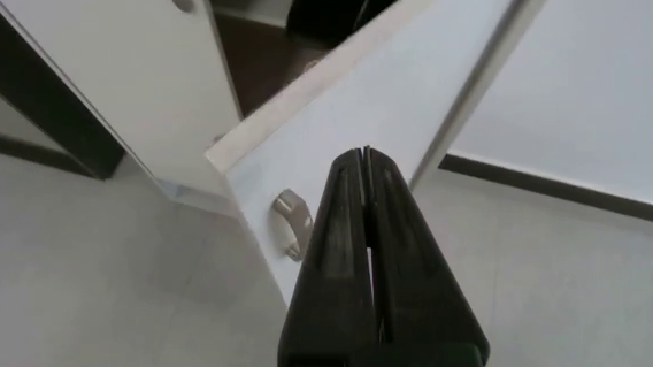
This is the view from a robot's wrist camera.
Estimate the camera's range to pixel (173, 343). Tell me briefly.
From the lens, pixel (173, 343) is about 0.842 meters away.
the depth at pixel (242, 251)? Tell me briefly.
The distance between the lens and pixel (242, 251) is 0.924 meters.
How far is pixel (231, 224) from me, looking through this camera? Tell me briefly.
The depth of pixel (231, 224) is 0.950 meters.
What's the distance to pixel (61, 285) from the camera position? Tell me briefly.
The photo places pixel (61, 285) at a depth of 0.895 meters.
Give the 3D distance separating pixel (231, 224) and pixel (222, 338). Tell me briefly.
The distance separating pixel (231, 224) and pixel (222, 338) is roughly 0.265 meters.
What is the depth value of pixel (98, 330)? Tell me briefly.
The camera is separated from pixel (98, 330) by 0.852 meters.
